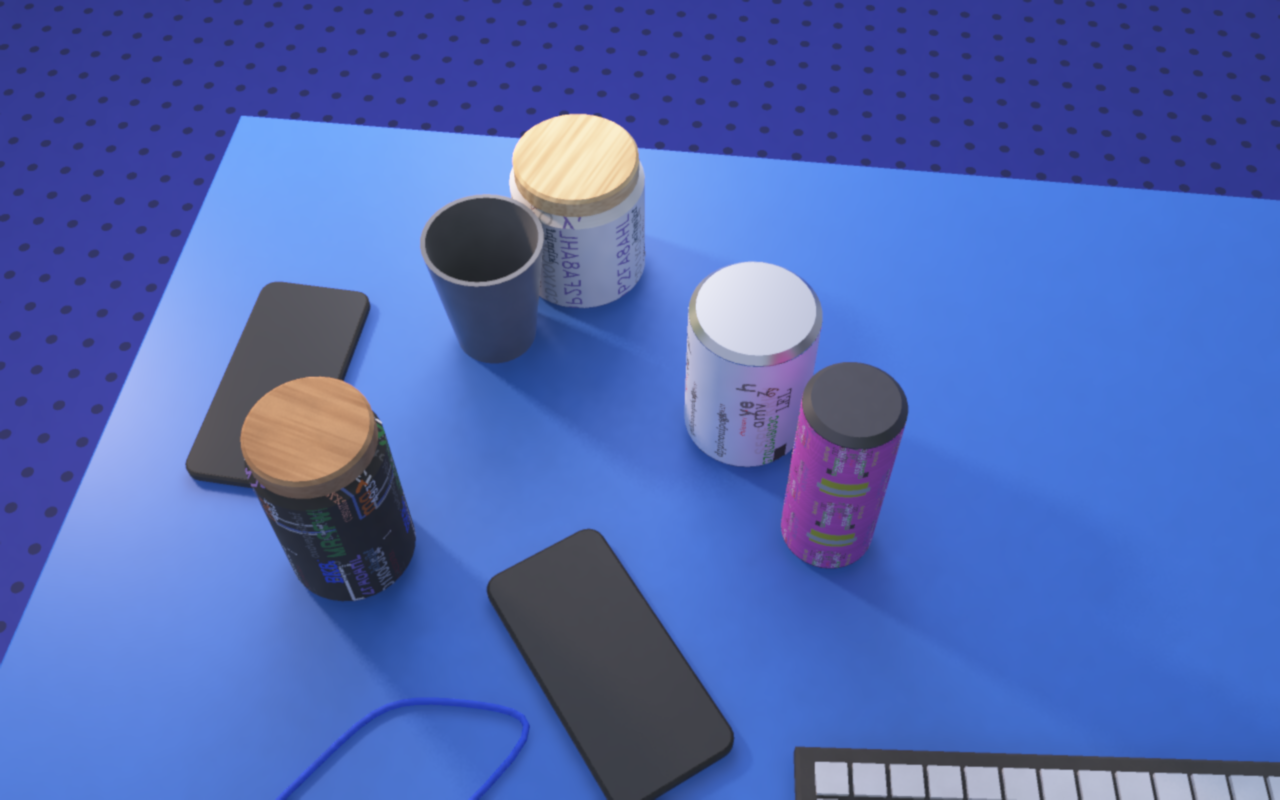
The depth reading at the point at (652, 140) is 1893 millimetres.
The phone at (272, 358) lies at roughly 808 millimetres from the camera.
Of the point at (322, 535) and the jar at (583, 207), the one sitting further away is the jar at (583, 207).
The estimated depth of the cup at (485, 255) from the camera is 809 millimetres.
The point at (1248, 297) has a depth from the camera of 842 millimetres.
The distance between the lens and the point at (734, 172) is 911 millimetres.
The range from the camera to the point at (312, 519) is 637 millimetres.
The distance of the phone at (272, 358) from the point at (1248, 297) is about 639 millimetres.
